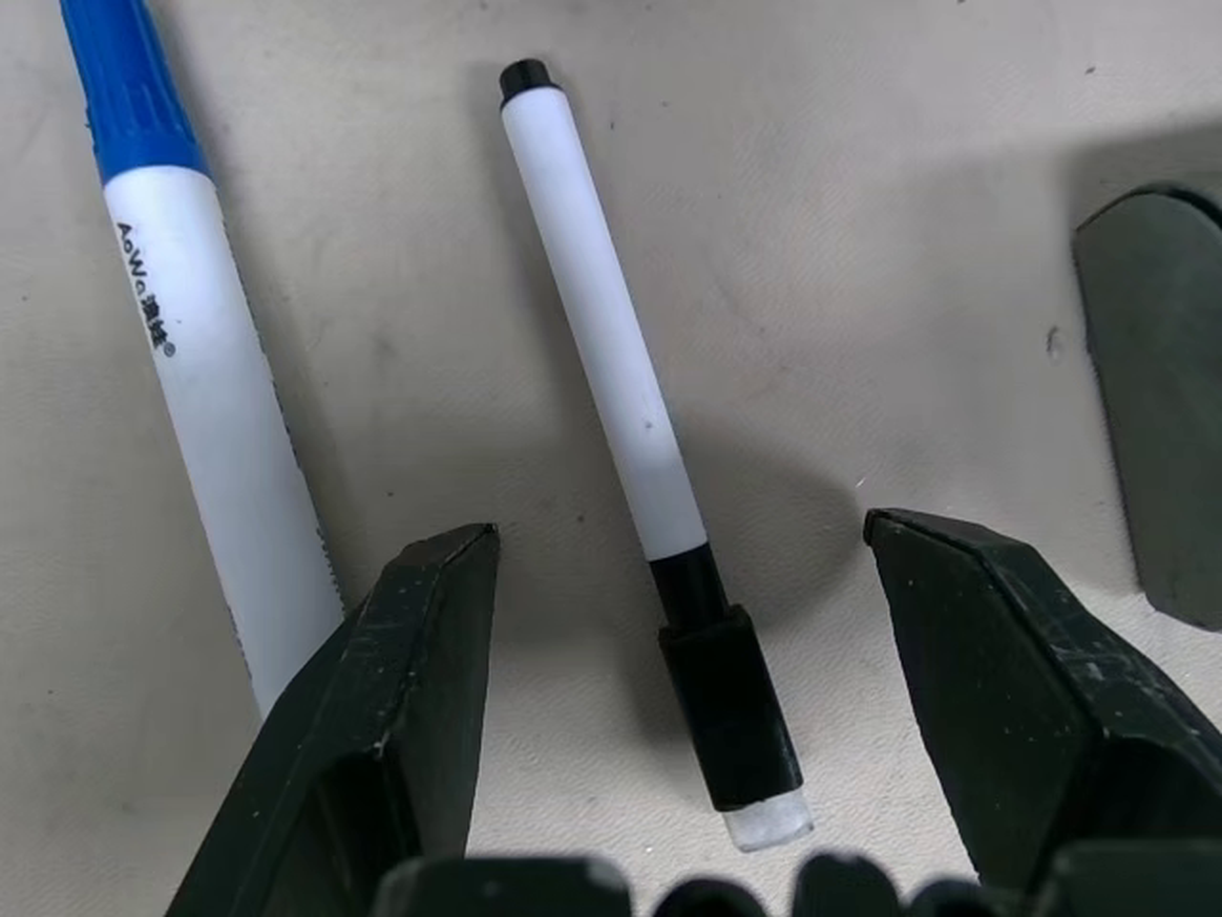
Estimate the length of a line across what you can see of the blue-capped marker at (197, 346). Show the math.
Real size ≈ 1.3 cm
Edge pixels: (155, 359), (255, 329)
Size in pixels = √((255 − 155)² + (359 − 329)²) = 104 px
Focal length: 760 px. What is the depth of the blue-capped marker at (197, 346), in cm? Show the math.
Distance from the camera = focal length × real size / size in pixels = 760 × 1.3 / 104 = 9.5 cm
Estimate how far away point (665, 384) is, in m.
0.110
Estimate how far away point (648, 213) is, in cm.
11.1
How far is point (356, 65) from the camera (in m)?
0.109
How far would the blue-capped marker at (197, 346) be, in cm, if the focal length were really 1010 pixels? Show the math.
Distance from the camera = focal length × real size / size in pixels = 1010 × 1.3 / 104 = 12.6 cm
